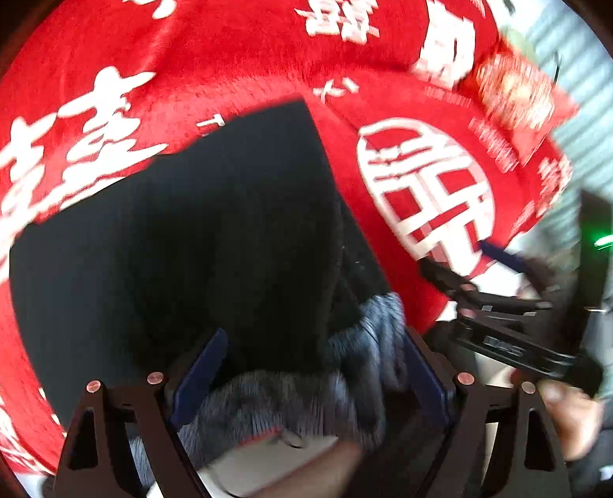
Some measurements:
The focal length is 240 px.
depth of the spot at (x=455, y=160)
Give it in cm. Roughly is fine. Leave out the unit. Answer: 37
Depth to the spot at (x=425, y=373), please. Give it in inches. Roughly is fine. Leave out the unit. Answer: 3
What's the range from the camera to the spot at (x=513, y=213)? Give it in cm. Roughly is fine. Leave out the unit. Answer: 38
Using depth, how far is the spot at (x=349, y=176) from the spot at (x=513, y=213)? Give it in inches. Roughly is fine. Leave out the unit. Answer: 16
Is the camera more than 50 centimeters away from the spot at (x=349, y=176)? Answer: No.
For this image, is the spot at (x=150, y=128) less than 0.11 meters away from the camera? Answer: No.
